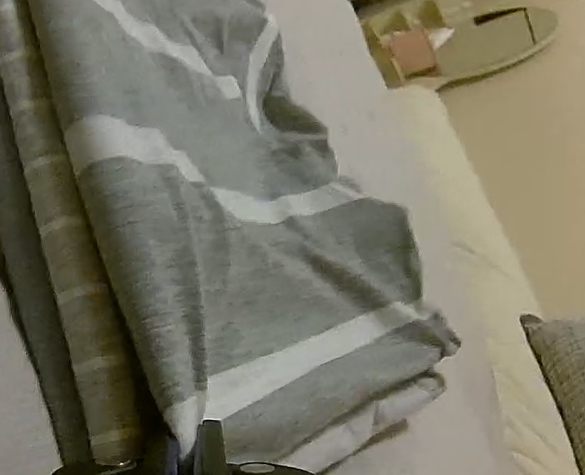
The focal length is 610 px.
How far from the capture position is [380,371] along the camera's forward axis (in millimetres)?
267

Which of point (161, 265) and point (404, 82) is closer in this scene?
point (161, 265)

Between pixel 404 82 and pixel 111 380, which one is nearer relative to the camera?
pixel 111 380

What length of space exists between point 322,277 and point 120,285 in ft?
0.437

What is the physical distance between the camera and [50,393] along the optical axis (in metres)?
0.139

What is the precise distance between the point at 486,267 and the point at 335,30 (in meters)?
0.436

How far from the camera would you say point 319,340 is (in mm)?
242

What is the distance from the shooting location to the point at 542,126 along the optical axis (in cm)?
134.7

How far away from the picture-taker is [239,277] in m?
0.204

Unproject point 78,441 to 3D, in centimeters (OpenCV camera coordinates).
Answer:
(-5.1, 4.9, 13.8)

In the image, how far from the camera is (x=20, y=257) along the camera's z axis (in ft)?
0.485

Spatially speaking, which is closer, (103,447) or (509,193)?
(103,447)

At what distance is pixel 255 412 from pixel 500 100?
144.2 centimetres

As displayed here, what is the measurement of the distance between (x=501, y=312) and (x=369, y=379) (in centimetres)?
65.7

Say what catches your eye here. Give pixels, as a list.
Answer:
- oval mirror (509,37)

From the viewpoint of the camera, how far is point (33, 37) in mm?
166

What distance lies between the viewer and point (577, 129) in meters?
1.298

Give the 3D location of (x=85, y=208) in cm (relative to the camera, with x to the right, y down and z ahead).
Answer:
(-5.2, -0.8, 15.4)
